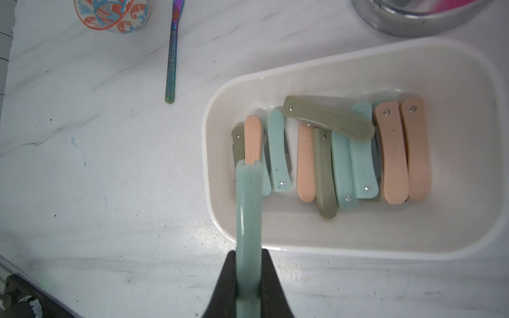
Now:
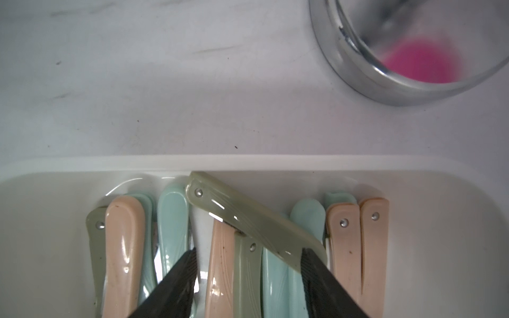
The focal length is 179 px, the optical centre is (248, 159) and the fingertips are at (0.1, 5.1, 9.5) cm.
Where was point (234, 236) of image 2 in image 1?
[312, 131]
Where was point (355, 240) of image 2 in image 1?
[396, 122]
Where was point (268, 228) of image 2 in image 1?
[334, 121]
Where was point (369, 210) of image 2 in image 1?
[407, 104]
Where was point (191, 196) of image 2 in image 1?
[285, 111]
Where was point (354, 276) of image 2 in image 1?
[398, 146]
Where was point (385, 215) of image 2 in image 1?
[421, 107]
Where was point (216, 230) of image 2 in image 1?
[300, 132]
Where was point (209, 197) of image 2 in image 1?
[296, 109]
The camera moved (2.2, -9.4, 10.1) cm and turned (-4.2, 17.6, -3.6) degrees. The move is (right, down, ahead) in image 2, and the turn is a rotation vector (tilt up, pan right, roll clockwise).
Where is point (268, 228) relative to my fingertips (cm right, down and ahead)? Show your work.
Same point in image 1: (334, 121)
Lens distortion: small
With the camera's turn undone = (334, 121) rotated by (4.2, -17.6, 3.6) degrees = (277, 115)
Disparity in y = 115 - 228 = -113 px
Pixels from centre = 115 - 159 = -44 px
Depth = (focal length * move down - pixels from centre * move ahead) / disparity = (179 * (-9.4) - (-44) * 10.1) / (-113) = (-1682.6 - (-444.4)) / (-113) = -1238.2 / (-113) = 11.0 cm
Right of the camera: about 1.3 cm
Down from the camera: about 4.0 cm
Offset = (right, down, depth) - fingertips = (1.3, 4.0, 11.0) - (0.1, 5.1, 9.5) = (1.2, -1.1, 1.5) cm
Would closing now pinch that exact spot? no
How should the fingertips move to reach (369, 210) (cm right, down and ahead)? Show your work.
Same point in image 1: (407, 104)
Lens distortion: small, but non-square pixels can throw off triangulation
Depth: about 12.3 cm
Right of the camera: about 8.4 cm
Down from the camera: about 3.3 cm
Offset = (right, down, depth) - fingertips = (8.4, 3.3, 12.3) - (0.1, 5.1, 9.5) = (8.3, -1.8, 2.8) cm
Would closing now pinch that exact spot? no
